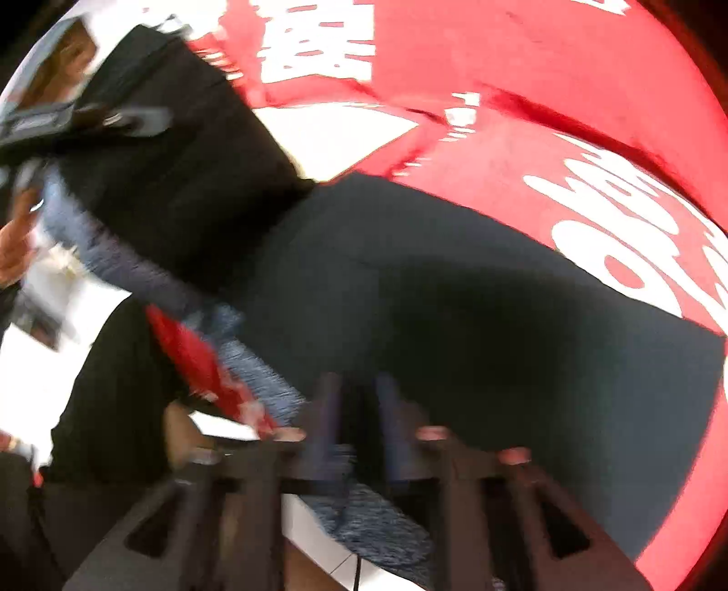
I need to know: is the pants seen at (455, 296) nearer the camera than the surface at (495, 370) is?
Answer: No.
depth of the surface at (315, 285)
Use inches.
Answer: About 6.5 in.
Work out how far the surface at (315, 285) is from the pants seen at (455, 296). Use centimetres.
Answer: About 8.0 cm.
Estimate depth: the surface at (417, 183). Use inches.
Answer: About 10.0 in.
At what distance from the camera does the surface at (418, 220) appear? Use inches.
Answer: About 6.9 in.
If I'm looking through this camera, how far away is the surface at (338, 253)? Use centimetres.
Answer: About 17.4 cm.
